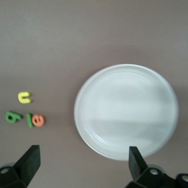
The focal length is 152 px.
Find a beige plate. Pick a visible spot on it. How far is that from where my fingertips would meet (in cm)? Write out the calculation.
Where the fingertips would meet: at (86, 149), depth ~ 16.4 cm
Beige plate: at (126, 111), depth ~ 31.5 cm
Forward = object depth - fingertip depth = 31.5 - 16.4 = 15.1 cm
Right of the fingertips ~ 7.4 cm
Down from the fingertips ~ -2.5 cm
Distance = sqrt(forward**2 + right**2 + down**2) = sqrt(15.1**2 + 7.4**2 + (-2.5)**2) = 17.0 cm
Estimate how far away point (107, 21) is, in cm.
28.5
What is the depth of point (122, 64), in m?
0.30
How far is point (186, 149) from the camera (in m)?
0.33
